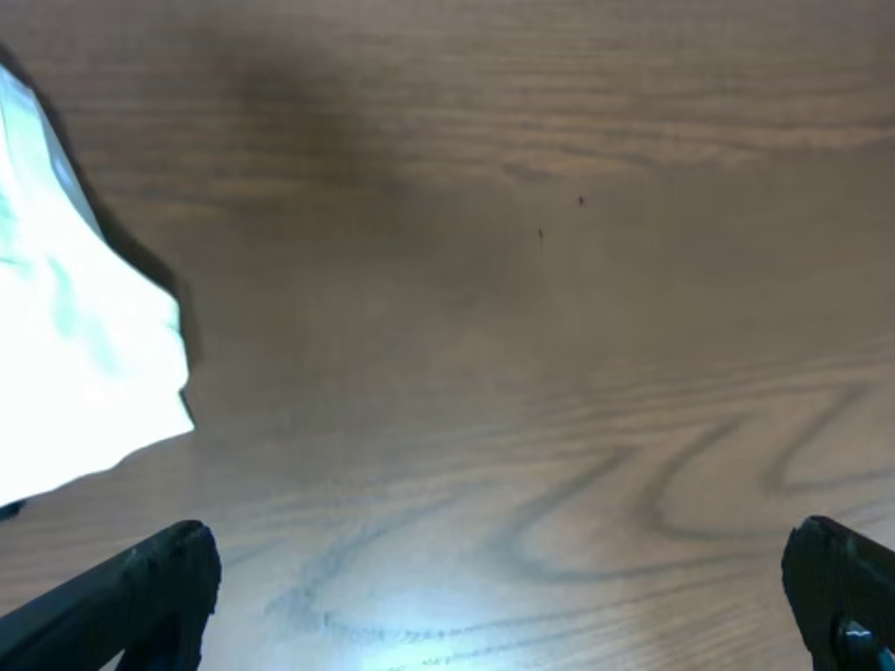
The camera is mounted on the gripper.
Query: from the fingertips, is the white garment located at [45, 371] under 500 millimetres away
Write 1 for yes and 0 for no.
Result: 1
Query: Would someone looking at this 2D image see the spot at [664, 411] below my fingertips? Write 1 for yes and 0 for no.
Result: 0
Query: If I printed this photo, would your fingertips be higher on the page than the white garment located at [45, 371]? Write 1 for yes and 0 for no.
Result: 0
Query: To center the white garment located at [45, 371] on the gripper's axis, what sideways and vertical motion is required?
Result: left: 194 millimetres, down: 54 millimetres
